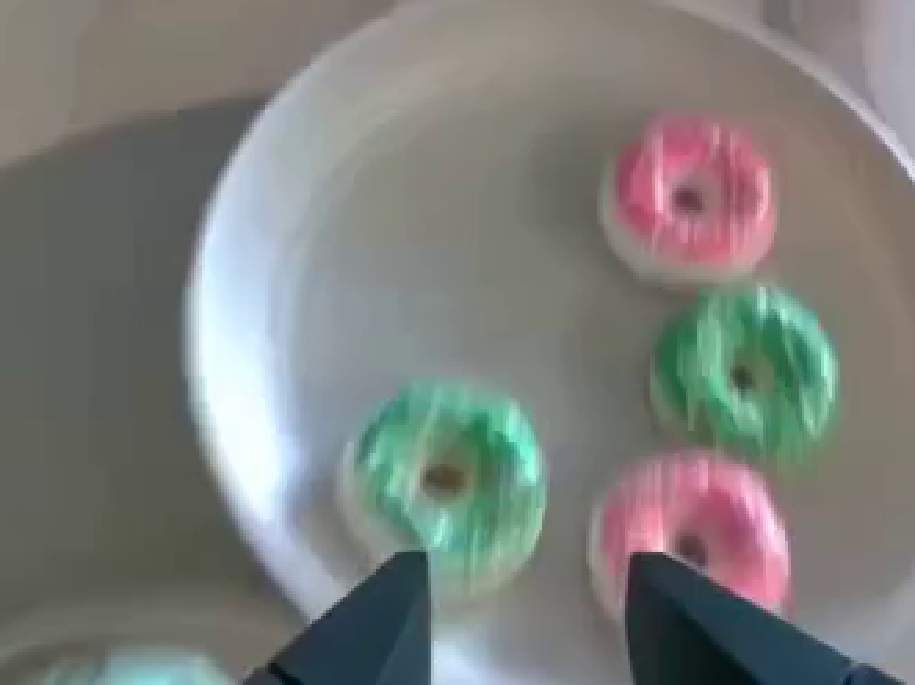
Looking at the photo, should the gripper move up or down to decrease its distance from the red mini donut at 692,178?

up

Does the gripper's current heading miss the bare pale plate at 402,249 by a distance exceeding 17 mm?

yes

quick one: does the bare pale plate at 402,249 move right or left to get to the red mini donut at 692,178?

right

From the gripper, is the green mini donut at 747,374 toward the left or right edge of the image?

right

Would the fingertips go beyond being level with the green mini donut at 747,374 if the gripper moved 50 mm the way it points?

no

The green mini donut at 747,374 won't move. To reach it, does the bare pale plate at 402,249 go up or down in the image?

down

